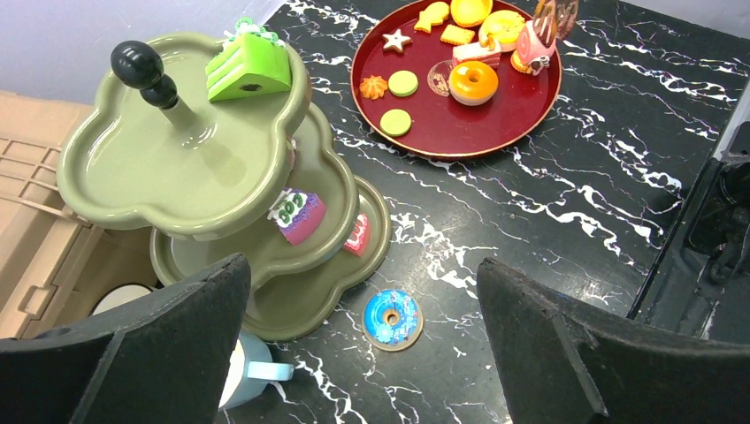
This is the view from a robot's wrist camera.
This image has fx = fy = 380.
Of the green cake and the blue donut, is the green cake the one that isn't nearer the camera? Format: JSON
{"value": "no"}
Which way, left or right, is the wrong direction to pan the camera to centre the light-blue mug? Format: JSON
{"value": "right"}
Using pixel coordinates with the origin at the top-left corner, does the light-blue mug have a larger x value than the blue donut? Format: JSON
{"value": "no"}
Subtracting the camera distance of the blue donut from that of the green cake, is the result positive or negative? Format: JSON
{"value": "negative"}
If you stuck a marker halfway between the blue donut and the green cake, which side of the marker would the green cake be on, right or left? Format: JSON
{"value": "left"}
